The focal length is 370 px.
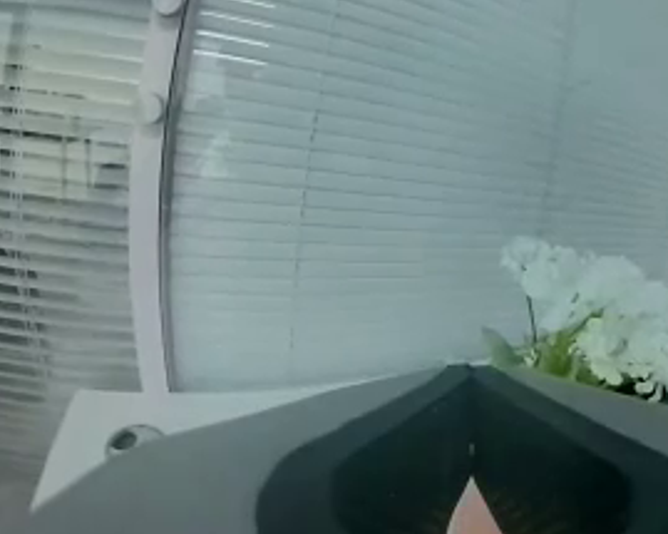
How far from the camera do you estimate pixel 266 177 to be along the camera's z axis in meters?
0.444

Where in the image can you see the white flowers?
[604,316]

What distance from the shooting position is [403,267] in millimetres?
524

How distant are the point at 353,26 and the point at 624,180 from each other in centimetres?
58.0

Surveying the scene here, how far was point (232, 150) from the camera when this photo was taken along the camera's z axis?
16.73 inches

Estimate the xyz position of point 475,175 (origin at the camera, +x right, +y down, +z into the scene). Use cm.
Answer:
(19.6, -12.8, 49.2)

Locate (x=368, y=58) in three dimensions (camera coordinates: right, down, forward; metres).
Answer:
(0.030, -0.248, 0.408)

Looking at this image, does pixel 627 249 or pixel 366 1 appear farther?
pixel 627 249

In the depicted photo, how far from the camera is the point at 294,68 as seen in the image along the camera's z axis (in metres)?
0.400

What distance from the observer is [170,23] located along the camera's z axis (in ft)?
1.118

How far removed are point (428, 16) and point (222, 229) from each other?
36.6cm

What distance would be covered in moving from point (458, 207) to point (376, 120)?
0.173 metres

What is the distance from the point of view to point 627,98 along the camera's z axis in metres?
0.490

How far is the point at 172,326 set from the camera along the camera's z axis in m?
0.486

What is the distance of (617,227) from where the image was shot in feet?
1.955

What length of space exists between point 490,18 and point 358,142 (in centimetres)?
25.7

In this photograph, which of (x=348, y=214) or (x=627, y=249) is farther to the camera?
(x=627, y=249)

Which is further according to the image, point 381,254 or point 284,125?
point 381,254
